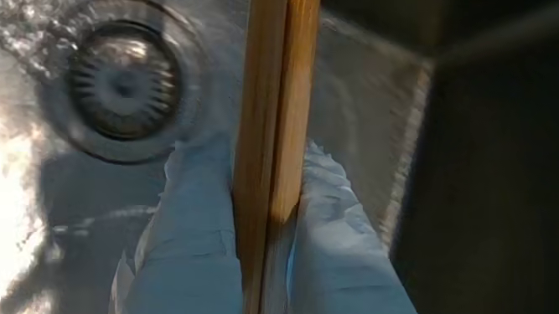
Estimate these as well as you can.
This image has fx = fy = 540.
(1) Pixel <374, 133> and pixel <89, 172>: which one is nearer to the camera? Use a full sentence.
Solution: Pixel <374, 133> and pixel <89, 172> differ in depth, and the closer of them is pixel <89, 172>.
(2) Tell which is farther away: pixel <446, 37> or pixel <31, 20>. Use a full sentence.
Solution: Out of pixel <446, 37> and pixel <31, 20>, the one further from the camera is pixel <446, 37>.
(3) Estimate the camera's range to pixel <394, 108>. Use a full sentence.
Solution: The picture puts pixel <394, 108> at a depth of 46.9 cm.
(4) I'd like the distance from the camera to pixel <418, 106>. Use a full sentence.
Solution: Along the camera's viewing axis, pixel <418, 106> is 47.7 cm out.
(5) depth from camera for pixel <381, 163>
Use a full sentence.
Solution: The depth of pixel <381, 163> is 46.1 cm.
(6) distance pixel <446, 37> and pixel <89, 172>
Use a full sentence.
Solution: The 3D distance between pixel <446, 37> and pixel <89, 172> comes to 28.9 cm.
